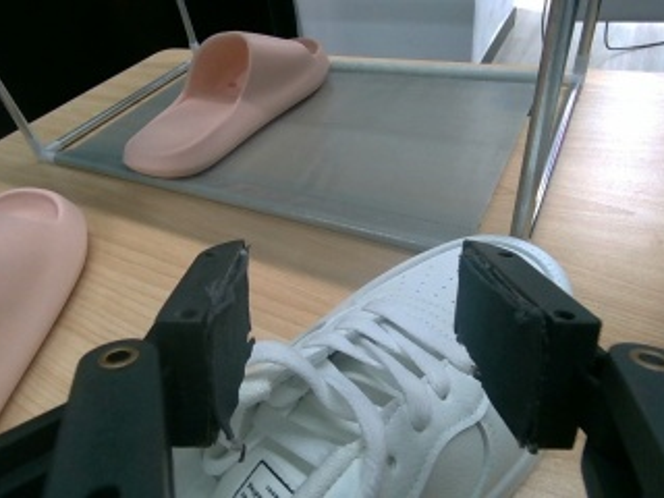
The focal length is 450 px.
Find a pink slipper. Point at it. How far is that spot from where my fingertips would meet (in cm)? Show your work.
Where the fingertips would meet: at (349, 274), depth ≈ 11.2 cm
Pink slipper: at (256, 71), depth ≈ 41.3 cm
Ahead = object depth - fingertip depth = 41.3 - 11.2 = 30.1 cm
Right of the fingertips ≈ -6.2 cm
Down from the fingertips ≈ -16.8 cm
Straight-line distance = √(ahead² + right² + down²) = √(30.1² + (-6.2)² + (-16.8)²) = 35.0 cm
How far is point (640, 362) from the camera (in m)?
0.065
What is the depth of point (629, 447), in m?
0.057
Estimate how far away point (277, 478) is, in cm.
14.7
